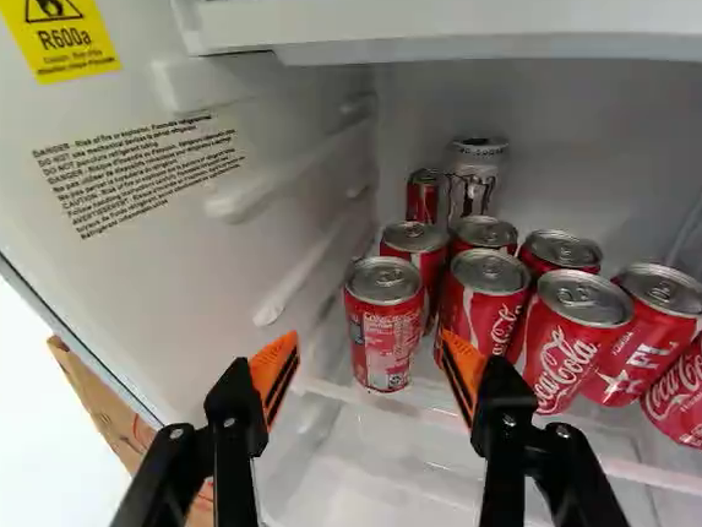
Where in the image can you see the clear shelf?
[441, 419]

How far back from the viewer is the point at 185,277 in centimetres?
14.6

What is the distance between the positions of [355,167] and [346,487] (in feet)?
1.357

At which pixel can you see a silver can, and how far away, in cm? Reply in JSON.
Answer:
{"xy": [472, 188], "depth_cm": 28.1}

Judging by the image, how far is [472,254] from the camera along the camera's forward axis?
0.214 meters

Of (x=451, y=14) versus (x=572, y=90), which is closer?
(x=451, y=14)

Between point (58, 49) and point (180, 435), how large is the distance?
0.440 feet

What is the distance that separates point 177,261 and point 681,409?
320mm

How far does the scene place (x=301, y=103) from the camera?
216 mm

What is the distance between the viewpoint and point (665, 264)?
0.329 meters

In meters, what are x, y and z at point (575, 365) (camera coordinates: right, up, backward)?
(0.141, -0.064, -0.171)

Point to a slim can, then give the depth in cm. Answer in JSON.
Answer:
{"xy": [423, 196], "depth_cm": 32.8}

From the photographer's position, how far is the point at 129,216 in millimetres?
120

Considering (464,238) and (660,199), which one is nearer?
(464,238)

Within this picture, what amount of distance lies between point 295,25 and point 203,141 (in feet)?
0.214

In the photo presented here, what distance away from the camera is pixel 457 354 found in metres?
0.155

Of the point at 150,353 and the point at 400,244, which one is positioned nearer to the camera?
the point at 150,353

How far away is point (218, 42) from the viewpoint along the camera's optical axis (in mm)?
129

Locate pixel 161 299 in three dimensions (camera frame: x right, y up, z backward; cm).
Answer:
(-8.6, -1.7, -13.6)

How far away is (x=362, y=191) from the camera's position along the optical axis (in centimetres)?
35.3
